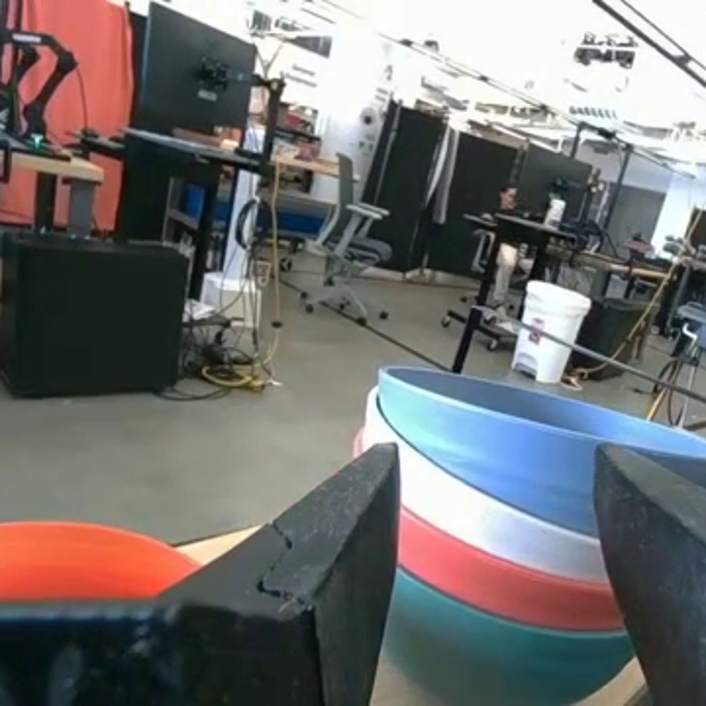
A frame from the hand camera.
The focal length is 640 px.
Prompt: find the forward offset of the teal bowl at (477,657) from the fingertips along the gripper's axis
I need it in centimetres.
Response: Close to 7.7 centimetres.

